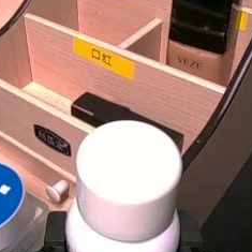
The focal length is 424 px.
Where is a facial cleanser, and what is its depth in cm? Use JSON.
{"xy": [124, 215], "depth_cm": 12.3}
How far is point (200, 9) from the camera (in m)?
0.248
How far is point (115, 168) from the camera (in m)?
0.128
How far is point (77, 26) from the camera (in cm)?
36.2
